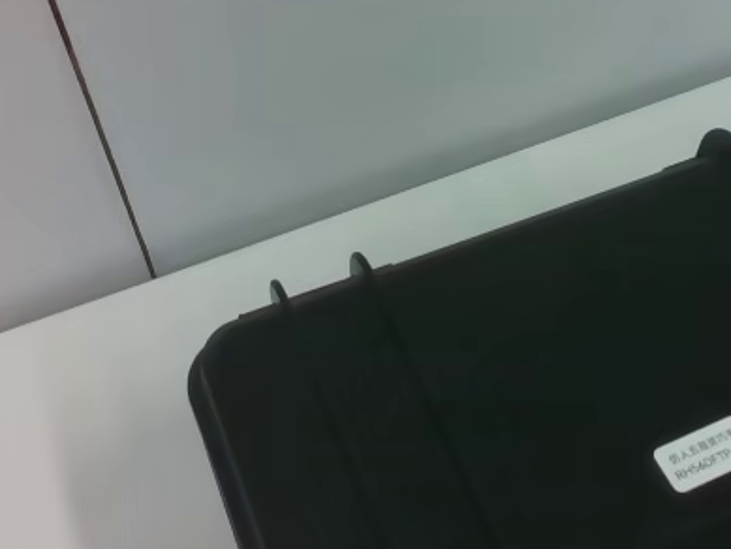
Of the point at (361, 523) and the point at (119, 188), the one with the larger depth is the point at (119, 188).
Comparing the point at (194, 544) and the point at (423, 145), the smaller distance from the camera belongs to the point at (194, 544).
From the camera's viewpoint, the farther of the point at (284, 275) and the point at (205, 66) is the point at (284, 275).
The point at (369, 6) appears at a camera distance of 41.5 cm.
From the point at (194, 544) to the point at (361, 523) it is 10.5 cm.
